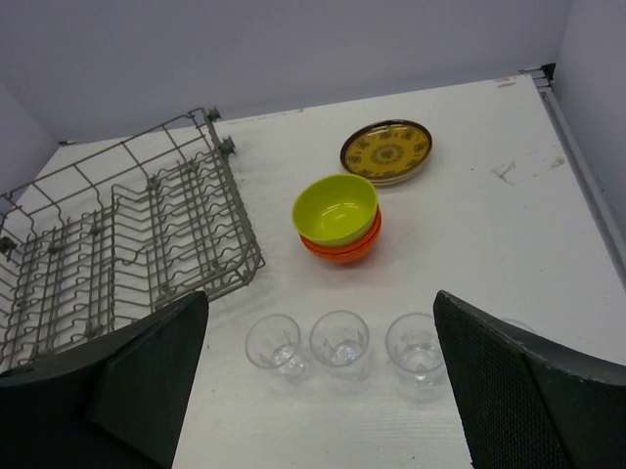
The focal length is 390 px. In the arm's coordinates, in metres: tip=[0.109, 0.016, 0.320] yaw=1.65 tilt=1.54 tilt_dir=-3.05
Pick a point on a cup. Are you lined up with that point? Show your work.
Cup: pixel (275, 339)
Going straight down, the gripper lands at: (395, 441)
Gap right in the picture ≈ -0.139 m
Gap up in the picture ≈ 0.123 m
Picture right, in the arm's axes = (cos(yaw), sin(yaw)) = (cos(1.65), sin(1.65)) = (-0.079, 0.997)
Picture up, in the arm's axes = (-sin(yaw), cos(yaw)) = (-0.997, -0.079)
Move = gap right * picture right + gap up * picture up = -0.139 * (-0.079, 0.997) + 0.123 * (-0.997, -0.079) = (-0.112, -0.148) m
New position = tip + move = (0.109, 0.016) + (-0.112, -0.148) = (-0.003, -0.132) m
Distance to move = sqrt((-0.112)^2 + (-0.148)^2) = 0.186 m
Lined up (within 0.02 m)? 0.186 >= 0.02, so no
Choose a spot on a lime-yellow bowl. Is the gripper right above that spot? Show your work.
Lime-yellow bowl: pixel (334, 214)
Going straight down, the gripper lands at: (395, 441)
Gap right in the picture ≈ -0.049 m
Gap up in the picture ≈ 0.279 m
Picture right, in the arm's axes = (cos(yaw), sin(yaw)) = (cos(1.65), sin(1.65)) = (-0.079, 0.997)
Picture up, in the arm's axes = (-sin(yaw), cos(yaw)) = (-0.997, -0.079)
Move = gap right * picture right + gap up * picture up = -0.049 * (-0.079, 0.997) + 0.279 * (-0.997, -0.079) = (-0.274, -0.071) m
New position = tip + move = (0.109, 0.016) + (-0.274, -0.071) = (-0.165, -0.055) m
Distance to move = sqrt((-0.274)^2 + (-0.071)^2) = 0.283 m
Lined up (within 0.02 m)? 0.283 >= 0.02, so no
